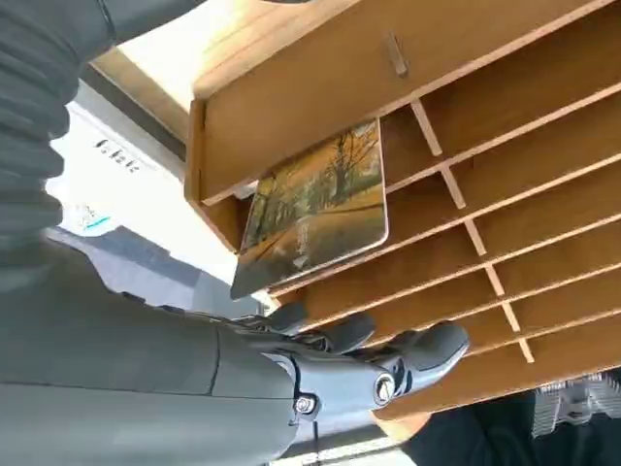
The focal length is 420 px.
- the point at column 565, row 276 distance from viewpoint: 7 inches
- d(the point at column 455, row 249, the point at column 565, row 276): 2 inches
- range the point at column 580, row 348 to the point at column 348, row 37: 8 inches
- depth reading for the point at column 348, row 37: 7 inches
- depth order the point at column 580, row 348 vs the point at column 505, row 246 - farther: The point at column 580, row 348
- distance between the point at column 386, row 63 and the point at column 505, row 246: 4 inches
